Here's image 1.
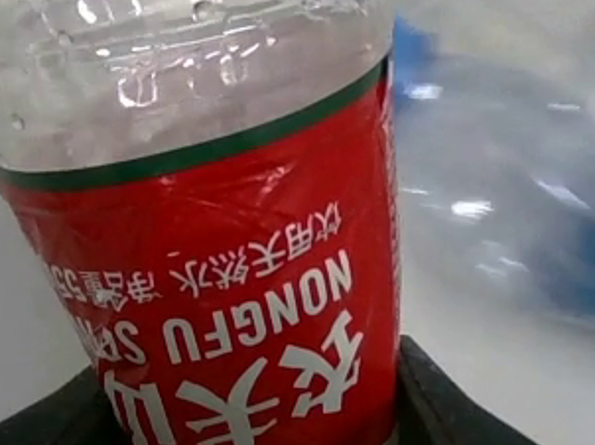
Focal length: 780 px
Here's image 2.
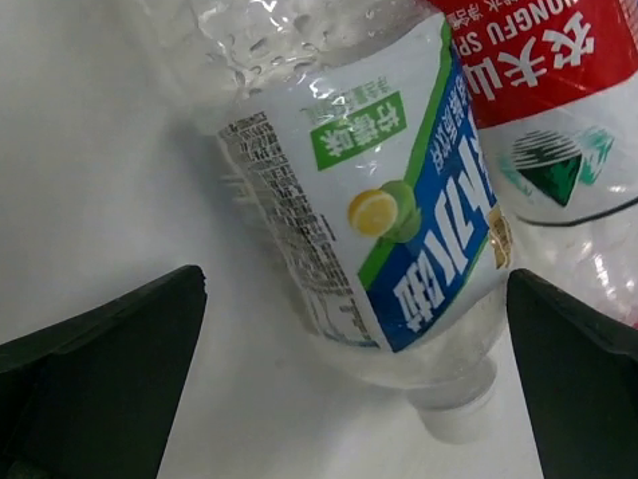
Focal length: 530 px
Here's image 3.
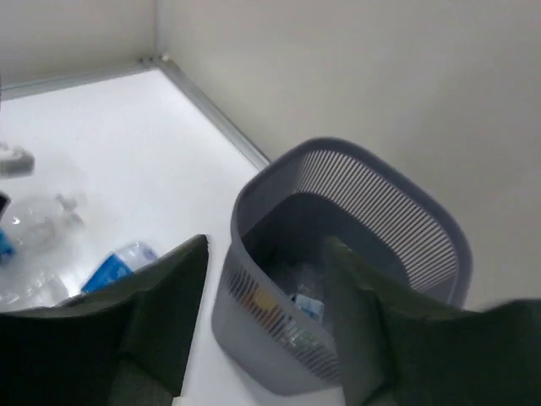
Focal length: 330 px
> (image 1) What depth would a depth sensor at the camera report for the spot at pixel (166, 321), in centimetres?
That's 7.6 cm.
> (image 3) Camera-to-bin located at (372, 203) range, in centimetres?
That's 46.5 cm.
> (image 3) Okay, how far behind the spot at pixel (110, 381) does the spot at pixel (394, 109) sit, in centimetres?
The spot at pixel (394, 109) is 46.8 cm farther back.
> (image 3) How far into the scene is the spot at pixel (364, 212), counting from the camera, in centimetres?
47.9 cm or so.
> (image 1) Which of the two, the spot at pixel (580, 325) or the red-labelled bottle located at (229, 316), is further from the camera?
My answer is the spot at pixel (580, 325).
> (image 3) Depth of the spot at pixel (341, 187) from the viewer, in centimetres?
The camera is 46.7 cm from the spot at pixel (341, 187).
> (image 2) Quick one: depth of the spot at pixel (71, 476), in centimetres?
9.2 cm.
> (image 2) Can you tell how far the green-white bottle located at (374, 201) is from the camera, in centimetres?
It's roughly 12.0 cm from the lens.
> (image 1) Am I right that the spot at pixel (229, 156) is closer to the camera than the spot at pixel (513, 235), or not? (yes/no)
Yes.
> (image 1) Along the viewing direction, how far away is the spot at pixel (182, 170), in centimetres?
It's about 7.1 cm away.
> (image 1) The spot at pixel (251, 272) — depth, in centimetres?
Looks like 7.5 cm.
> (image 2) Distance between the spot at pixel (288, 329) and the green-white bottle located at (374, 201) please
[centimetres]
Straight line: 8.9 cm.
